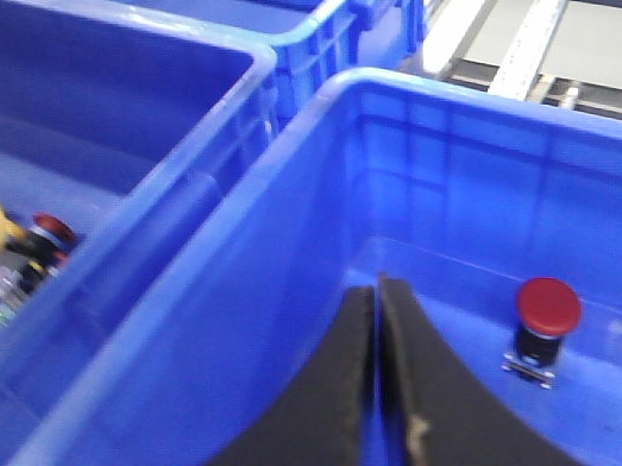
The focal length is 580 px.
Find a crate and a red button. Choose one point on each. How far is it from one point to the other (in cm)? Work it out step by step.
Crate: pixel (126, 124), depth ≈ 54.3 cm
Red button: pixel (550, 308), depth ≈ 35.2 cm
Gap across the image ≈ 35.3 cm
Depth gap = 54.3 - 35.2 = 19.1 cm
Straight-line distance = sqrt(gap across the image^2 + depth gap^2) = sqrt(35.3^2 + 19.1^2) = 40.1 cm
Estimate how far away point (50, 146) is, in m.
0.59
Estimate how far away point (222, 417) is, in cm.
33.3
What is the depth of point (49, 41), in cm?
50.5
